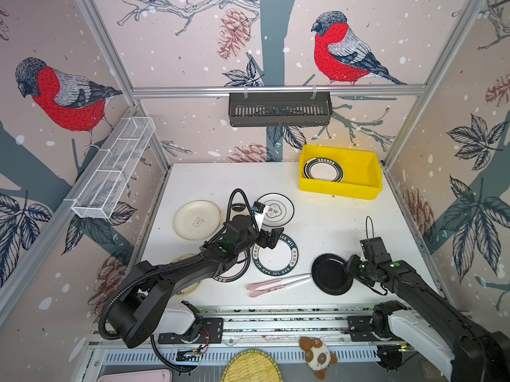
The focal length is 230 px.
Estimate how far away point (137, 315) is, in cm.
42.0
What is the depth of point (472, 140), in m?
0.743
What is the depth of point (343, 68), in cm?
93.0
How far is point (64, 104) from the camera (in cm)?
67.3
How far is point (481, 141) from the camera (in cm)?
71.0
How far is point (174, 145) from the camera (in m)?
1.206
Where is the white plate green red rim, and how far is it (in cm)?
(323, 169), 120.6 cm
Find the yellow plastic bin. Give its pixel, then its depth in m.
(362, 178), 1.175 m
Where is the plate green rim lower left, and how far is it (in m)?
(235, 272), 0.861 m
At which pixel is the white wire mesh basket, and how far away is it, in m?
(110, 169), 0.790 m
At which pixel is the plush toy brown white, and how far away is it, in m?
(319, 357), 0.668 m
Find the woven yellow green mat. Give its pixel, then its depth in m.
(248, 362), 0.681 m
